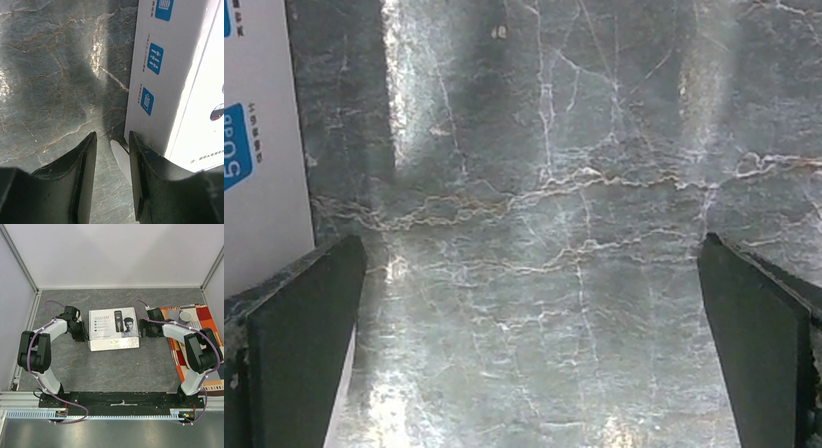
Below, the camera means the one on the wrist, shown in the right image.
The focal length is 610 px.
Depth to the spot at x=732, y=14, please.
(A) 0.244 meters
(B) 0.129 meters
B
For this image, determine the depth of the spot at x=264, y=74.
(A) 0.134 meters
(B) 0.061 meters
A
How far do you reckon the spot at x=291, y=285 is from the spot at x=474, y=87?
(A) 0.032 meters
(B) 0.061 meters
B
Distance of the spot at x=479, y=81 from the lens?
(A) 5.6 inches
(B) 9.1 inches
A
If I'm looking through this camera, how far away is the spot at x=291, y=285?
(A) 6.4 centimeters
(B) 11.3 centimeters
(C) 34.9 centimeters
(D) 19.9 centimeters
B
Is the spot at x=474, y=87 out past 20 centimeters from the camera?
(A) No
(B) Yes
A
